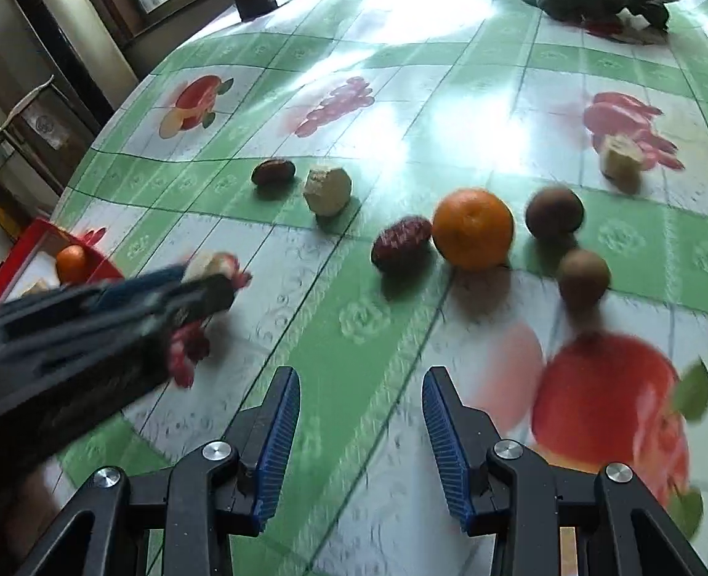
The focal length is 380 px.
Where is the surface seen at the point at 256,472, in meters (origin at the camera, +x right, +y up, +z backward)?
(-0.021, -0.039, -0.072)

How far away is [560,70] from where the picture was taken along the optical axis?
224mm

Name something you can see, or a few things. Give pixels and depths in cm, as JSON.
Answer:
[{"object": "small chunk", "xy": [622, 158], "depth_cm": 14.4}]

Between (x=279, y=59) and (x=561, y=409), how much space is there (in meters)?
0.402

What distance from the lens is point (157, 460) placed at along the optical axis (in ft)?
0.480

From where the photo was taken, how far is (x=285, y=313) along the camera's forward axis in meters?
0.172

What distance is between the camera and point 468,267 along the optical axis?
0.476 feet

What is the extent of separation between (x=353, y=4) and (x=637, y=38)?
325mm

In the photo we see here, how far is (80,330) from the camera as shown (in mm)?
94

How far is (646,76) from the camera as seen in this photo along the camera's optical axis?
19.5cm

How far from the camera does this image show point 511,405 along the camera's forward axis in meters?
0.118

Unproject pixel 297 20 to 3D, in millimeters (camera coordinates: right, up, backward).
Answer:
(-68, 318, -366)

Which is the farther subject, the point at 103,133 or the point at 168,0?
the point at 168,0

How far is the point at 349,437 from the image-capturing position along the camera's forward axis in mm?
130

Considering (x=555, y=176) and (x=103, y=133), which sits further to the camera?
(x=103, y=133)

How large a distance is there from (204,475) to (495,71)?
0.304 meters

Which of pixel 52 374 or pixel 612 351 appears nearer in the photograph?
pixel 52 374

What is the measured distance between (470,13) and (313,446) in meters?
0.438
